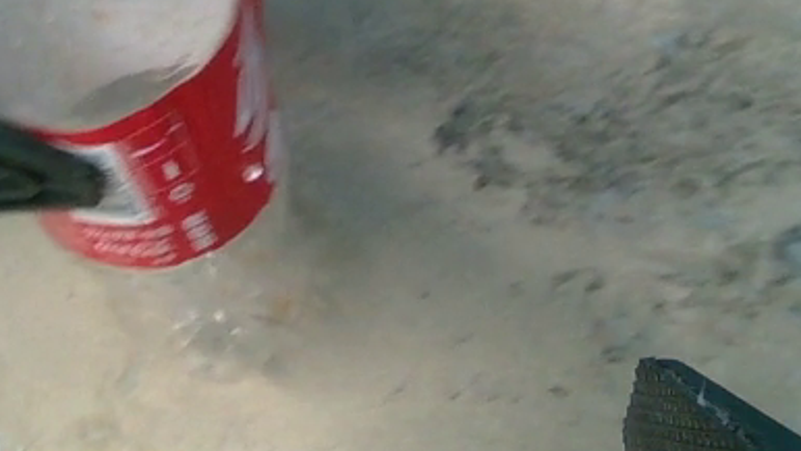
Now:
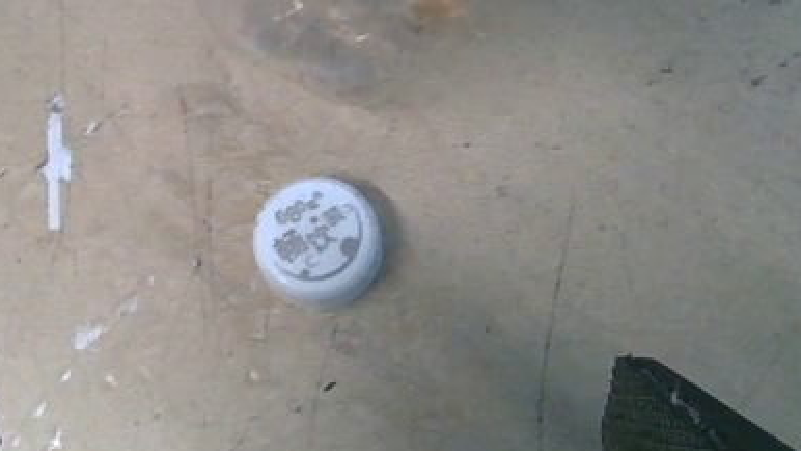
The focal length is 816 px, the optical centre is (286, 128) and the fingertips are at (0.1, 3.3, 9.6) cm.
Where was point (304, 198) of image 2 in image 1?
out of view
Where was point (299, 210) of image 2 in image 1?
out of view
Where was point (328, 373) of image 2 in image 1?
out of view
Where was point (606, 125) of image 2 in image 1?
[360, 433]
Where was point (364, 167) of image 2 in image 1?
out of view
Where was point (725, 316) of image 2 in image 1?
out of view
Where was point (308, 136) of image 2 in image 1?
[166, 449]
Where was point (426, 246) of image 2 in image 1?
out of view
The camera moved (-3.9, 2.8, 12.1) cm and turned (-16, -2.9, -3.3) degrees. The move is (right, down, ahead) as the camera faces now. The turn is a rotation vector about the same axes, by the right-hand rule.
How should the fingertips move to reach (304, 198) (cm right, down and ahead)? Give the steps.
In image 1: out of view, so can't triangulate
Depth ≈ 19.1 cm
Right of the camera = (x - centre x) * depth / focal length = (304 - 286) * 19.1 / 816 = 0.4 cm
Down from the camera = (y - centre y) * depth / focal length = (198 - 128) * 19.1 / 816 = 1.6 cm
From the fingertips = (right, down, depth) - fingertips = (0.4, 1.6, 19.1) - (0.1, 3.3, 9.6) = (0.3, -1.7, 9.5) cm
Between the fingers? no
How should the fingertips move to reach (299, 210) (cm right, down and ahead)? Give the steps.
In image 1: out of view, so can't triangulate
Depth ≈ 19.0 cm
Right of the camera = (x - centre x) * depth / focal length = (299 - 286) * 19.0 / 816 = 0.3 cm
Down from the camera = (y - centre y) * depth / focal length = (210 - 128) * 19.0 / 816 = 1.9 cm
From the fingertips = (right, down, depth) - fingertips = (0.3, 1.9, 19.0) - (0.1, 3.3, 9.6) = (0.2, -1.4, 9.4) cm
Between the fingers? no
